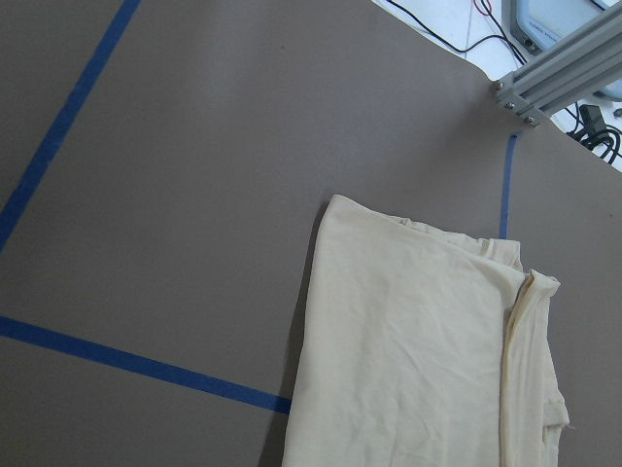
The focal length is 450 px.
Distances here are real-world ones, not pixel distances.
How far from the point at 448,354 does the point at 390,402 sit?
0.244ft

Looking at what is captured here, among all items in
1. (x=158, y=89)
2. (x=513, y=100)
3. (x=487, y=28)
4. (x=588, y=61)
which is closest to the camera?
(x=158, y=89)

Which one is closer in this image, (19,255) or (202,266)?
(19,255)

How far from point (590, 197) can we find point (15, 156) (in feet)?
1.960

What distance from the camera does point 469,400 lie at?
386 mm

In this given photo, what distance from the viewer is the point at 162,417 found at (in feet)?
0.912

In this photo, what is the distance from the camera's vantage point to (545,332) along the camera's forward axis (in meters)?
0.450

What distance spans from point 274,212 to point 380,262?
0.333 feet

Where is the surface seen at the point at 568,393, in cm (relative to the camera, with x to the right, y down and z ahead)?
(25.6, 15.7, 44.9)

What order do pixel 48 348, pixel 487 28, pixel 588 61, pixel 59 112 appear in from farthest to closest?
pixel 487 28, pixel 588 61, pixel 59 112, pixel 48 348

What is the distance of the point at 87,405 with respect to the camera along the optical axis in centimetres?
26.2

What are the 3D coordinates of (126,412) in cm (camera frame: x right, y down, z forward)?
(-11.0, 10.5, 27.0)

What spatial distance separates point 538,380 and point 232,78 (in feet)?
1.282

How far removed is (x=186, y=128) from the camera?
1.097 feet

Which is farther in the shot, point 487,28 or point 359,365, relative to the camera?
point 487,28

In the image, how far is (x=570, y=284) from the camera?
1.627 feet

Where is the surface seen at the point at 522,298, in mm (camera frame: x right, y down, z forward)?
(209, 61, 449)

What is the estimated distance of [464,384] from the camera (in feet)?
1.274

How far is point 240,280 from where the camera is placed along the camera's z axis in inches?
12.71

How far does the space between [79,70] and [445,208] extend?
0.328m

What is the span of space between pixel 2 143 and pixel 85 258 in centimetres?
8.6

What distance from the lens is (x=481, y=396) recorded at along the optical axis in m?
0.393

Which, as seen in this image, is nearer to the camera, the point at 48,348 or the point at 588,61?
the point at 48,348
